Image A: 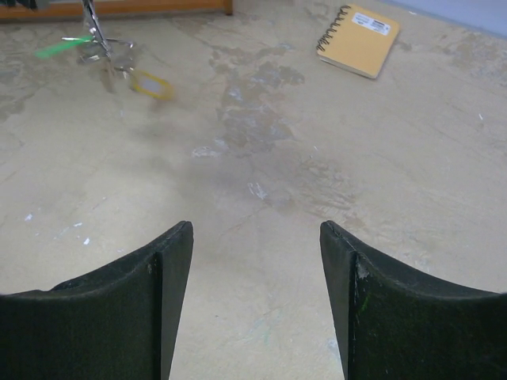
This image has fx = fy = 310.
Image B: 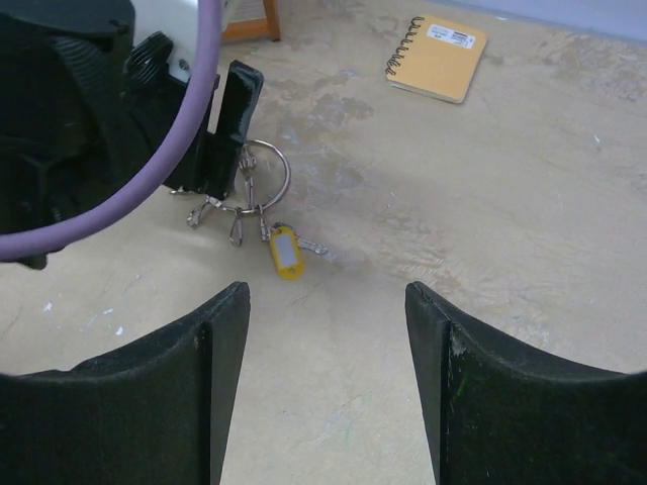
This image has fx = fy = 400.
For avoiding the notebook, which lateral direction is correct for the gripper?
left
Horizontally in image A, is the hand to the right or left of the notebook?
left
